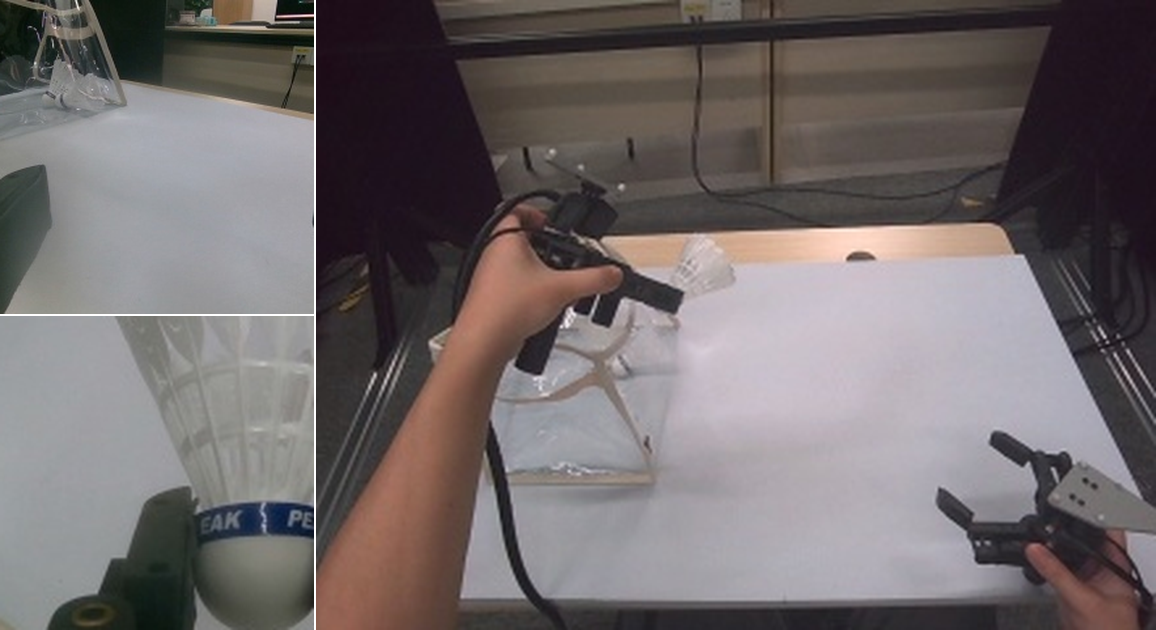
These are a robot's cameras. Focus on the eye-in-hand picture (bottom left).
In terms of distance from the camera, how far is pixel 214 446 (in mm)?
95

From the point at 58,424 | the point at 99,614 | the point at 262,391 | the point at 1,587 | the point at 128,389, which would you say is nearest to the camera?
the point at 99,614

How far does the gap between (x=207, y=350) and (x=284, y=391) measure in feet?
0.050

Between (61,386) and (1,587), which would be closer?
(1,587)

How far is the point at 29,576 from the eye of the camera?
32.1 cm

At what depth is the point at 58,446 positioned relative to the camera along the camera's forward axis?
357 millimetres

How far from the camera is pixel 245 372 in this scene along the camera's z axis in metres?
0.091

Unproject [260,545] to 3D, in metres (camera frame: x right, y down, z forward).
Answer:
(0.018, 0.013, 0.090)

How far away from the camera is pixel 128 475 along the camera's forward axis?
14.30 inches

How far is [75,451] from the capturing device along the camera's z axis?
1.179 feet

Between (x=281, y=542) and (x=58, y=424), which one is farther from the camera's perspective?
(x=58, y=424)

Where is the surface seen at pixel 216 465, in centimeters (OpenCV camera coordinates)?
(1.1, -0.1, 9.6)

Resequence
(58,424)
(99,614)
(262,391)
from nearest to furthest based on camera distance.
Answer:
(99,614)
(262,391)
(58,424)

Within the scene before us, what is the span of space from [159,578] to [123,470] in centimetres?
29.0

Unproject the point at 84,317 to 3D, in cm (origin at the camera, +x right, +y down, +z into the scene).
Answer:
(-5.2, -11.6, 40.2)

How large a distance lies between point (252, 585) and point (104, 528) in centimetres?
26.0

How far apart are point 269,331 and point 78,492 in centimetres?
27.2

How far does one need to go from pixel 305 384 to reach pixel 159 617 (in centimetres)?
4.8

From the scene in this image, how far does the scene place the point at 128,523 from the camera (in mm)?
350

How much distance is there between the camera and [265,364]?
0.090m

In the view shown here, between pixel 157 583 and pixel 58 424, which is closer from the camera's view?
pixel 157 583

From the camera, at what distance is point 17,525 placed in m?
0.331
